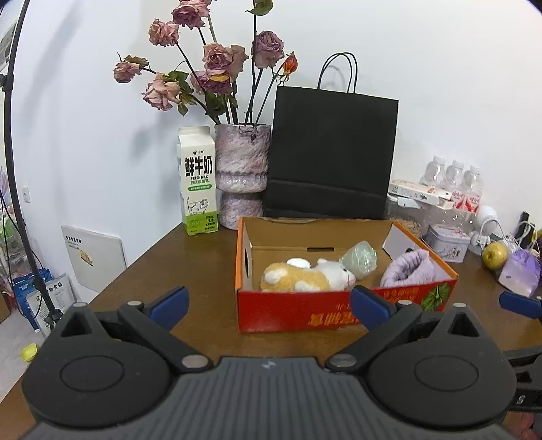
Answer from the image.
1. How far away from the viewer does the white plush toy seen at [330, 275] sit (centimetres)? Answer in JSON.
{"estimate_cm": 34.2}
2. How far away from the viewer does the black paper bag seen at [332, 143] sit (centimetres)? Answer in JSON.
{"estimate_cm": 47.7}
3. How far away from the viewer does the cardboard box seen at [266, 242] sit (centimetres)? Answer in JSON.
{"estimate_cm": 49.9}
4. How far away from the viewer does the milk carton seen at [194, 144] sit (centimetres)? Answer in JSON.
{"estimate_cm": 48.4}
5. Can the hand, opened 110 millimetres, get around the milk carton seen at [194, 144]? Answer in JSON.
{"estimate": true}
